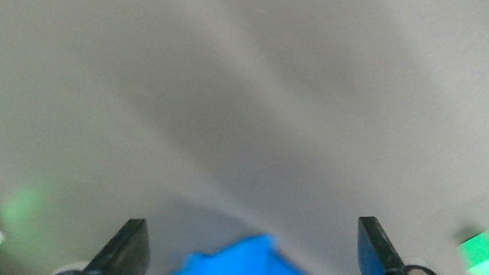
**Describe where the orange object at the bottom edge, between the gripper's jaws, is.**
It's blue, not orange, at bottom centre.

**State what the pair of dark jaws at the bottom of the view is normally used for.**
They are used to grasp and hold objects.

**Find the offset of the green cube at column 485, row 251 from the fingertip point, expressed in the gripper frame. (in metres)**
0.255 m to the right, 0.131 m down, 0.244 m forward

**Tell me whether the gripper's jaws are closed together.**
No, the jaws are spread apart.

